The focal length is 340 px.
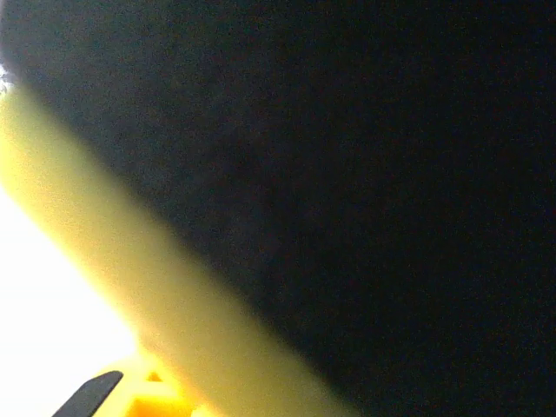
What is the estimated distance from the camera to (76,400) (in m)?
0.06

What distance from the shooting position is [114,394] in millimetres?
58
